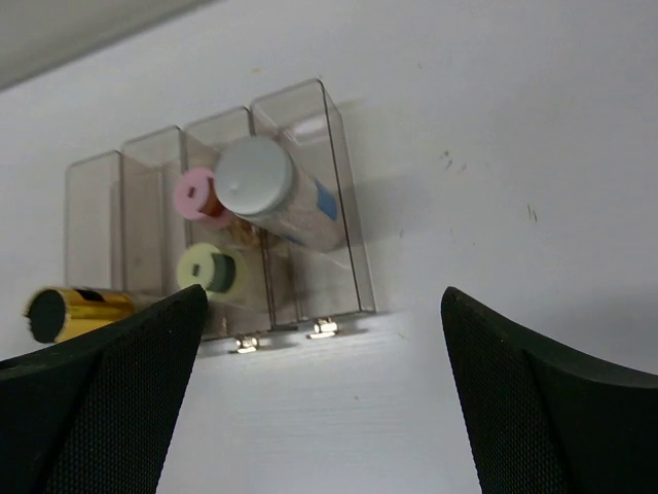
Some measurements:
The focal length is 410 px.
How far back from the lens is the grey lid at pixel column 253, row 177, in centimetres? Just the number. 26.9
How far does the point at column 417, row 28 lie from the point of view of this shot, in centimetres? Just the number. 43.0
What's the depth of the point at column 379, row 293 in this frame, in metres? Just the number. 0.388
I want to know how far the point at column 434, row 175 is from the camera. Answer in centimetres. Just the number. 39.4
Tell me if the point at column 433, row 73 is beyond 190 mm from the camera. yes
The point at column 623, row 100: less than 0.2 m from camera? no
